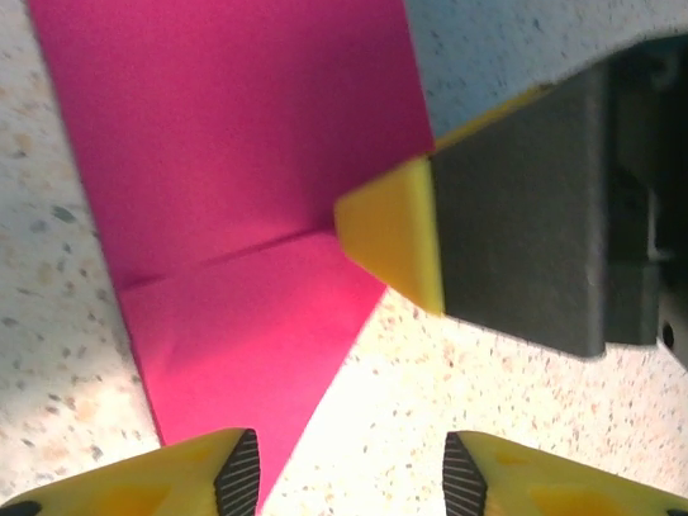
Quick one: the spot at <84, 34> or the spot at <508, 432>, which is farther out from the camera? Reply in plain English.

Seen from the camera, of the spot at <508, 432> and the spot at <84, 34> the further one is the spot at <508, 432>.

What distance is the spot at <108, 161> from the camera at? Reply in plain English.

Relative to the camera, the spot at <108, 161> sits at a depth of 4.9 inches.

Say which is nearer to the lens: the spot at <8, 143> or the spot at <454, 331>. Reply in plain English.

Between the spot at <8, 143> and the spot at <454, 331>, the one that comes first in depth is the spot at <8, 143>.

please estimate depth for the spot at <376, 108>
Reply in plain English.

The spot at <376, 108> is at a depth of 6.4 inches.

